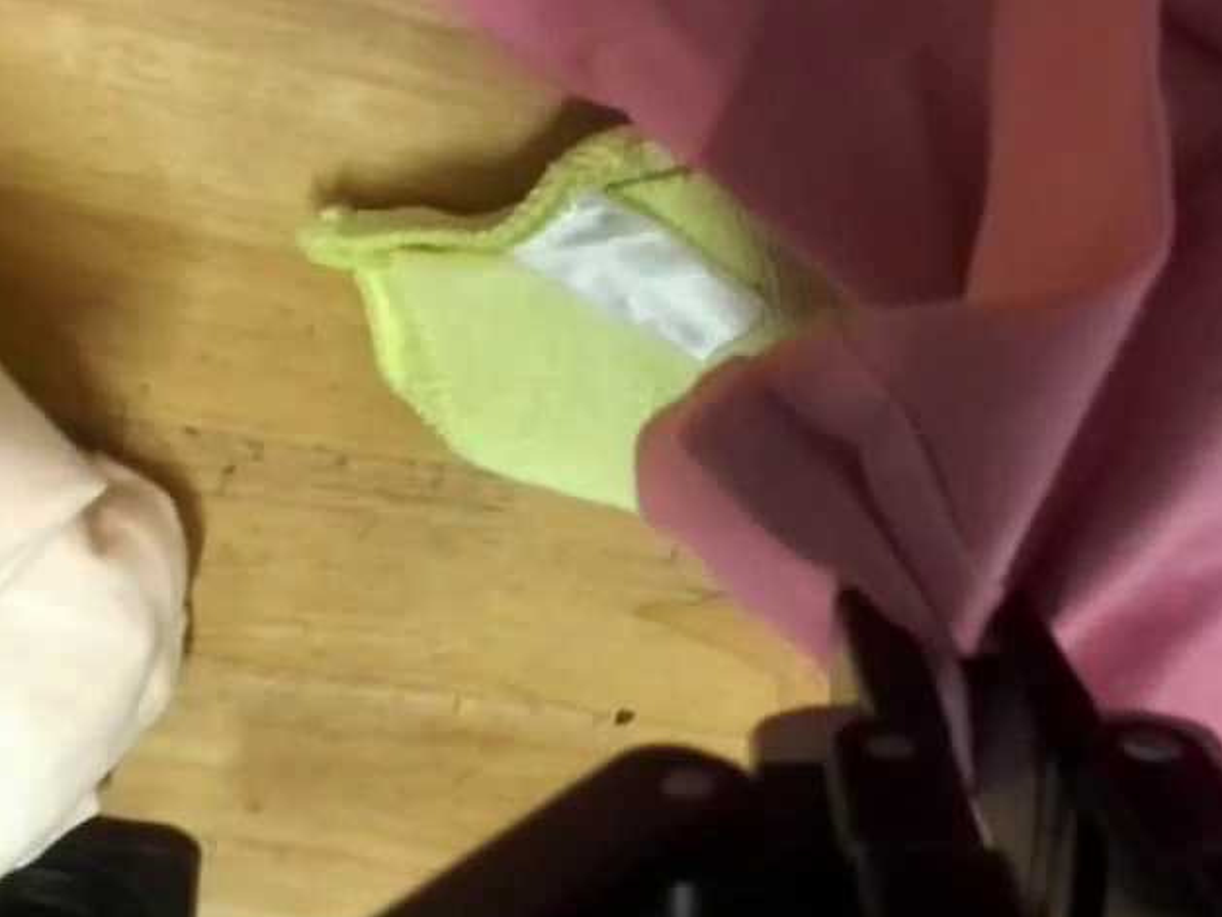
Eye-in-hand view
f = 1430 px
Query: I want to know how far the tag is from the camera. [millimetres] Number only.
Result: 250
Query: What is the real-world size of the tag at its longest, in millimetres? Number only.
Result: 39
